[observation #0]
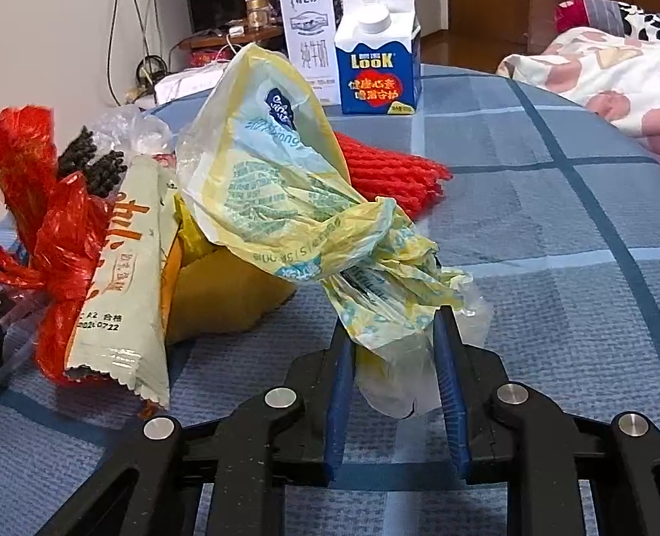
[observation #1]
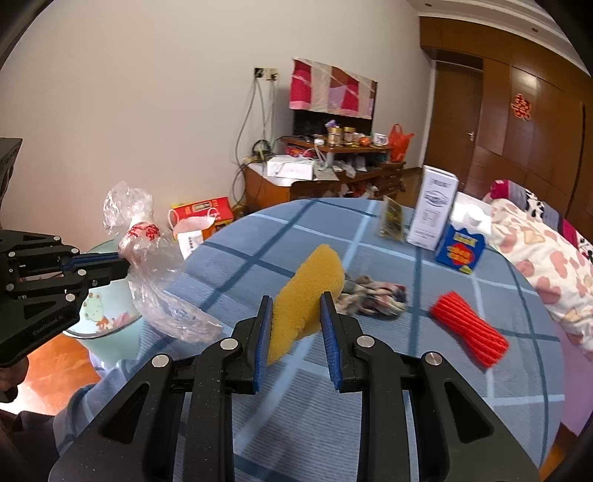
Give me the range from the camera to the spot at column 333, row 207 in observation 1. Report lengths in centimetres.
43.1cm.

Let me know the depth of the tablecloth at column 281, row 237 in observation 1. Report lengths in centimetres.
34.1cm.

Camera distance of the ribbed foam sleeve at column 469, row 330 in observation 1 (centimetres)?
18.2cm.

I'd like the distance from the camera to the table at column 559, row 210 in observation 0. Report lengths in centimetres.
20.5cm.

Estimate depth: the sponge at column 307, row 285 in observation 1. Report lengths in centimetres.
12.6cm.

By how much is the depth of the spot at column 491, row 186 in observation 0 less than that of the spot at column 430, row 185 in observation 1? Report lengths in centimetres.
5.5cm.

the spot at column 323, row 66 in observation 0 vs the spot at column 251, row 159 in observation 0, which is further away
The spot at column 323, row 66 in observation 0.

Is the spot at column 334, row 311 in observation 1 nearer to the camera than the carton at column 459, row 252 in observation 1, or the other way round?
The spot at column 334, row 311 in observation 1.

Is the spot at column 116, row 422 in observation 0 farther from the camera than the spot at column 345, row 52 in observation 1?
Nope.

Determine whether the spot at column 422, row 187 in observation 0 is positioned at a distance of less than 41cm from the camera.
Yep.

